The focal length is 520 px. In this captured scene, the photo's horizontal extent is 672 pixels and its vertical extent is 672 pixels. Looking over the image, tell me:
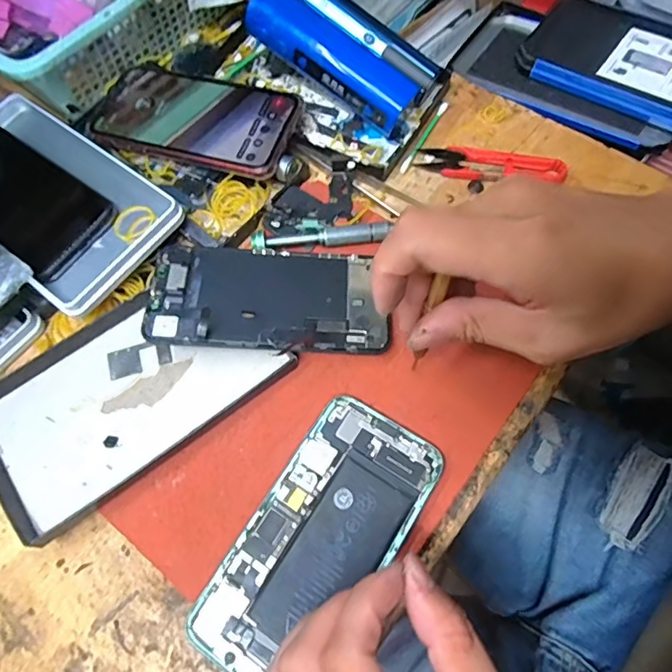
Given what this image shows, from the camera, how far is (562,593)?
0.412m

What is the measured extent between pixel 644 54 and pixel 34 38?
0.452 m

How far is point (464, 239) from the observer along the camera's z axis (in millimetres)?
194

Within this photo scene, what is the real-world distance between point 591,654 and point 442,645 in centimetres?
24.4

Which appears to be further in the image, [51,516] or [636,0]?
[636,0]

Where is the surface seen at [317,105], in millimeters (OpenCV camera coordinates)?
(-14, -178, 403)

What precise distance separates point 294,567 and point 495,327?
6.30 inches

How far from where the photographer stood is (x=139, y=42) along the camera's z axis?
401 mm

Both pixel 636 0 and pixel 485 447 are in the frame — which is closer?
pixel 485 447

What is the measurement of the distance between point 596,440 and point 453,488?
227 millimetres

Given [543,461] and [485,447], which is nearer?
[485,447]

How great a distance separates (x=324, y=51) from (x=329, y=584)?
0.337 metres

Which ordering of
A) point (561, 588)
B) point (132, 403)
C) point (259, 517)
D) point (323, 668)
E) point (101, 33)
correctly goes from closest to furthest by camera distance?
point (323, 668) → point (259, 517) → point (132, 403) → point (101, 33) → point (561, 588)

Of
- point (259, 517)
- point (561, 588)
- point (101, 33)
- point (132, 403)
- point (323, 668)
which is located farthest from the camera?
point (561, 588)

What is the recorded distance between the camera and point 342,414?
30.2 centimetres

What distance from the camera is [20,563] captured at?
293mm

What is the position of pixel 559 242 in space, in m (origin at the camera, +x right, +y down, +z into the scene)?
(0.082, -0.034, 0.192)

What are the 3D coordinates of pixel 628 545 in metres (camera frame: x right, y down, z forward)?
(0.221, 0.159, 0.395)

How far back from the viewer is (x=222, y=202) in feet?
1.212

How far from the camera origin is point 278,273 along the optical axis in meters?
0.333

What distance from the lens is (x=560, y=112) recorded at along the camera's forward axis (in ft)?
1.320

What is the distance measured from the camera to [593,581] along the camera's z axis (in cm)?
40.9

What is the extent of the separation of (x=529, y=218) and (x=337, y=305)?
14.8cm
